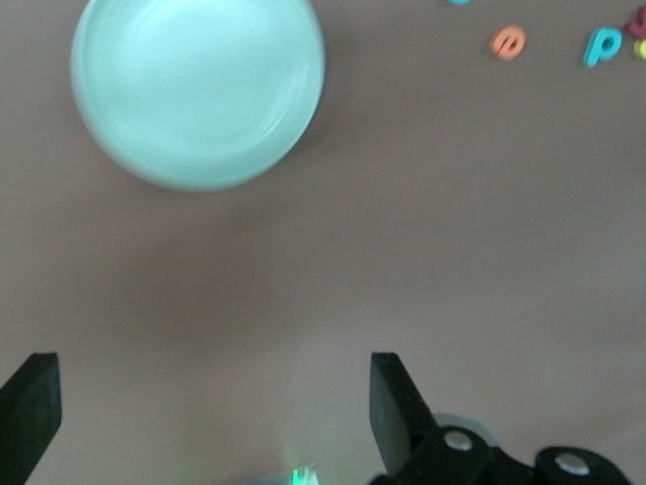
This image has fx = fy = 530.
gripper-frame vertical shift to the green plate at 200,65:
up 12.0 centimetres
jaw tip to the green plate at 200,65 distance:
31.1 centimetres
